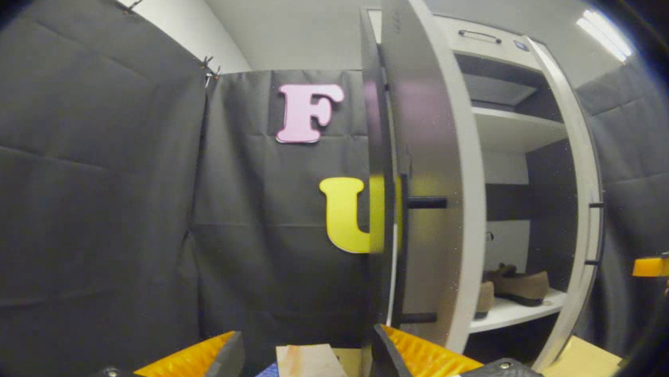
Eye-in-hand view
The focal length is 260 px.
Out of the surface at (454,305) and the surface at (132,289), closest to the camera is the surface at (454,305).
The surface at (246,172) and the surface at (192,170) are 25.7 cm apart.
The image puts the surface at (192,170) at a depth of 102.4 cm.
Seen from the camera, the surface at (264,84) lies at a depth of 122.4 cm.
